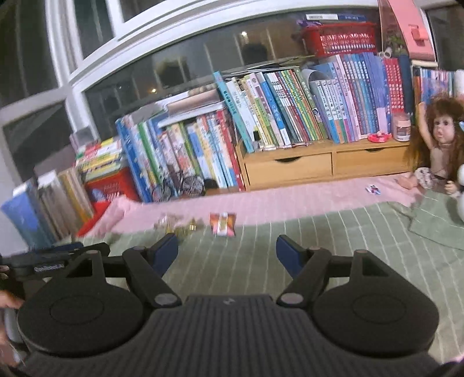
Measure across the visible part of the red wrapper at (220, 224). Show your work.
Physical size ≈ 5.4 cm
Opposite edges: (209, 224), (235, 224)
Size in the image = 235 - 209 = 26 px
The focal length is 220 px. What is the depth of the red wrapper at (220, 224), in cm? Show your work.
Distance from the camera = focal length · physical size / size in the image = 220 · 5.4 / 26 = 45.7 cm
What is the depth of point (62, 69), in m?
0.68
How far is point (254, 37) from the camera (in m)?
0.64
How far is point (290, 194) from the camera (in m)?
0.52
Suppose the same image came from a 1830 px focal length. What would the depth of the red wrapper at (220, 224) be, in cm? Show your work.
Distance from the camera = focal length · physical size / size in the image = 1830 · 5.4 / 26 = 380.1 cm
